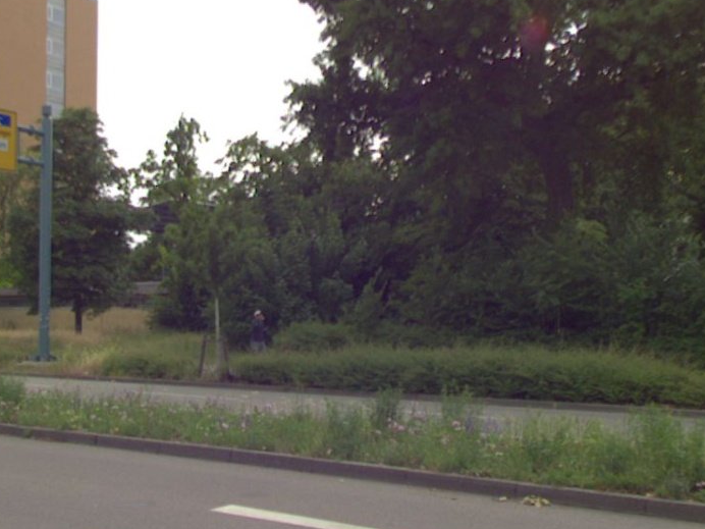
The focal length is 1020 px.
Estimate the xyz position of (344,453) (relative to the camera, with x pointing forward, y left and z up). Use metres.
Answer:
(9.20, 0.09, -1.66)

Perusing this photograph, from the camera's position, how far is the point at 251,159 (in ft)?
157

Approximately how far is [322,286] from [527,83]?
11104 millimetres

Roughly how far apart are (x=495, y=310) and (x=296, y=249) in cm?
1050

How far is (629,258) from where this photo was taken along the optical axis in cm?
2587

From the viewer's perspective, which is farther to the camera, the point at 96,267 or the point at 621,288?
the point at 96,267

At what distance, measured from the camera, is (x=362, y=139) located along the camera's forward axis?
3123 centimetres

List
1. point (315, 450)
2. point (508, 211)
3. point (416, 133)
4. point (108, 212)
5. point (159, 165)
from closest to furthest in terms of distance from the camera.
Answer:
point (315, 450) < point (416, 133) < point (508, 211) < point (108, 212) < point (159, 165)

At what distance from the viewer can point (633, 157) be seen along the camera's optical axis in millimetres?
31333

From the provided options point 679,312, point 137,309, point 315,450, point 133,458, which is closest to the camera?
point 315,450

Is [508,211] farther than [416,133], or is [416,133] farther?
[508,211]

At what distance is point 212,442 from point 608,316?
17992mm

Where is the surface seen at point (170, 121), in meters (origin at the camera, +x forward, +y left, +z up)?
(49.80, 9.04, 6.87)

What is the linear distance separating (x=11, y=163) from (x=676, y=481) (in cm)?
2479

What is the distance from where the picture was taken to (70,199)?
46727 millimetres

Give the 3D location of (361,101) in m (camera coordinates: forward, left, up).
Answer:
(31.36, -0.21, 4.83)

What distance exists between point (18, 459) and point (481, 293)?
19875 mm

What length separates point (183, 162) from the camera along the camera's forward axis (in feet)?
165

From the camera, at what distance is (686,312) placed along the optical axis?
25043 mm

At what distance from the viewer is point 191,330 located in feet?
165

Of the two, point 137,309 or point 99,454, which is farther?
point 137,309

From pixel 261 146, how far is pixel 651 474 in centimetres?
3657

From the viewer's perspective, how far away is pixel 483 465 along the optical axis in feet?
27.9
